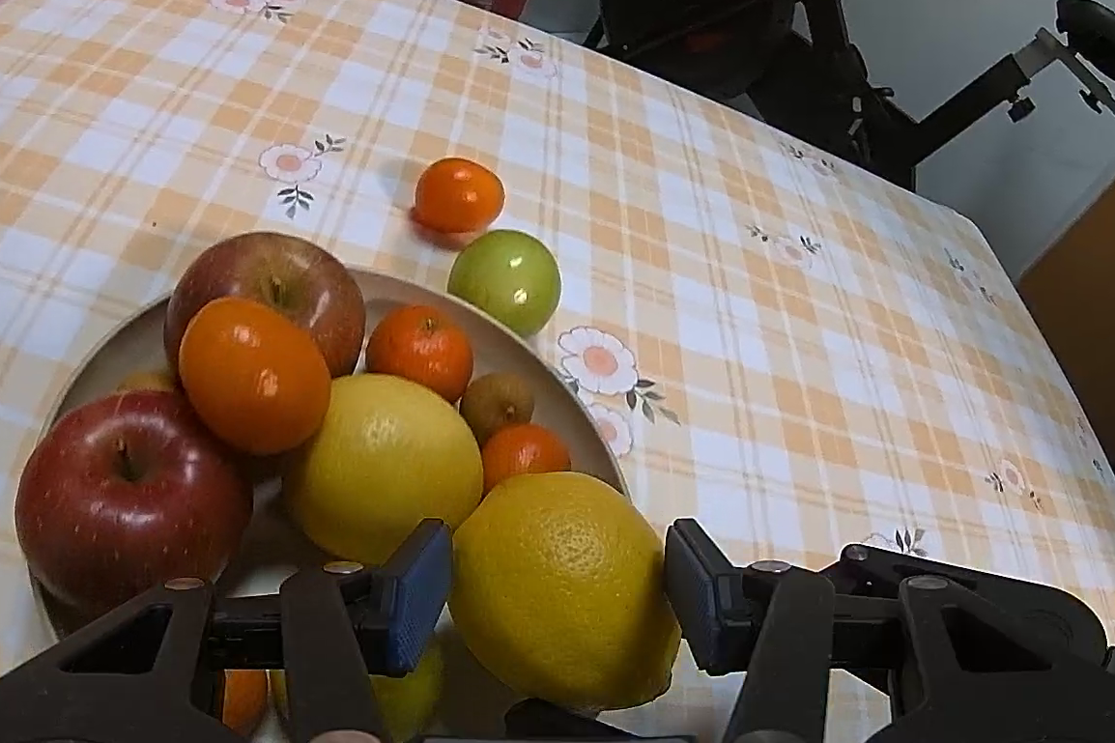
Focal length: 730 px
Operator: Thinking about the small orange at (414, 345), would the orange fruit at (253, 371) need to go farther away from the camera or closer to the camera to end up in the same spot?
Robot: Farther.
Operator: Would the green apple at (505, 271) turn out too wide for fingers spreading to 9.8 cm?
Robot: No.
Operator: With the orange fruit at (253, 371) as reference, answer right or left: where is the green apple in the image?
Robot: Right.
